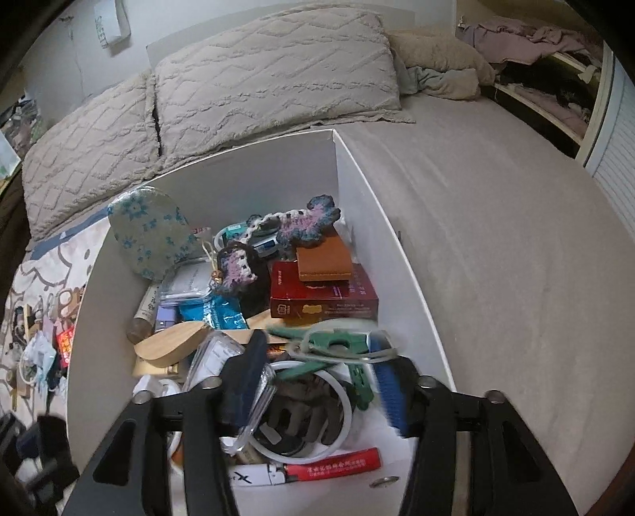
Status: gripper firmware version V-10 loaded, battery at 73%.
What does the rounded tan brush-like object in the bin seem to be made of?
It seems to be made of wood.
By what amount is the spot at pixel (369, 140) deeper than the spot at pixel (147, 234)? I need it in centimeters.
24.7 cm.
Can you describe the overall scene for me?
A white open bin full of mixed small items sits on a bed with beige bedding and pillows. Dark gripper jaws reach in from the bottom of the view, and shelves with folded fabric are visible at the upper right.
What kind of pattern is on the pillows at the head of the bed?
A quilted diamond pattern
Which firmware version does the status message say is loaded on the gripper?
The gripper has firmware version V-10 loaded.
